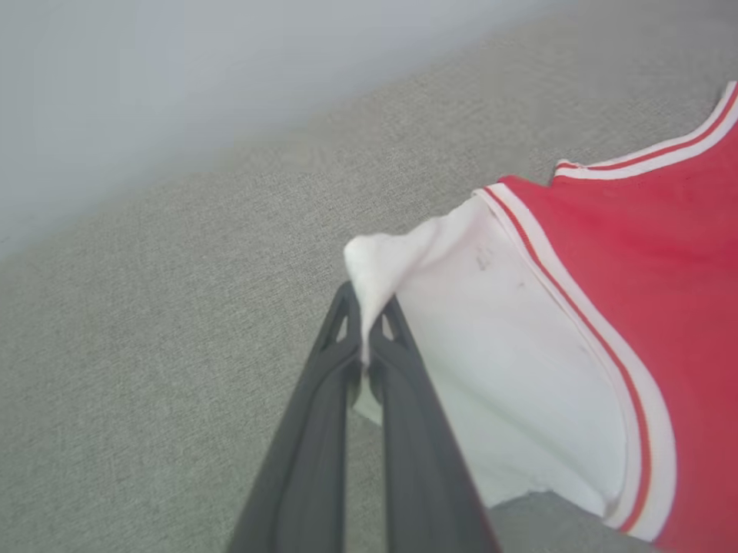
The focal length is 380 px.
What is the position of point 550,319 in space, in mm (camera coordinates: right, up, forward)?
(83, -20, 171)

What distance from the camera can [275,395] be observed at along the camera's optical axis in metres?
0.19

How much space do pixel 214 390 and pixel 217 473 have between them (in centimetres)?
4.0

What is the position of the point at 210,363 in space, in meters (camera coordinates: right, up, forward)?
(-0.086, -0.047, 0.205)

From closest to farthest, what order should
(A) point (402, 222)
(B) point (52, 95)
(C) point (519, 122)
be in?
(A) point (402, 222) < (C) point (519, 122) < (B) point (52, 95)

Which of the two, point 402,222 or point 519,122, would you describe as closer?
point 402,222

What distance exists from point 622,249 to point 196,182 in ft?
0.94

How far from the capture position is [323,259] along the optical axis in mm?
225

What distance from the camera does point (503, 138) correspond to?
250mm

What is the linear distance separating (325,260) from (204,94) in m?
0.28

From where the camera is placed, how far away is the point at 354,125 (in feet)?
0.94

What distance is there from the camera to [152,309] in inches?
9.00

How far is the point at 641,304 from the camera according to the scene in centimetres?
17.6

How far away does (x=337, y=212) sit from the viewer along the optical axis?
242mm

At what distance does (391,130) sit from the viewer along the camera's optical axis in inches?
10.80

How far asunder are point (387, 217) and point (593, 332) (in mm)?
127

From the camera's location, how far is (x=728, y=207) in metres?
0.19

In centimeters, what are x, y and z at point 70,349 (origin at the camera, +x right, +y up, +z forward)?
(-18.1, -4.4, 22.7)

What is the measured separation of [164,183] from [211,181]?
0.04m

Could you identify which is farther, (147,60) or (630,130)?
(147,60)

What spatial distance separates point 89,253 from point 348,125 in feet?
0.69

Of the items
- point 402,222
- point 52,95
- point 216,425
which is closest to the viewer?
point 216,425

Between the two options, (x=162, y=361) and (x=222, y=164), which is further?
(x=222, y=164)
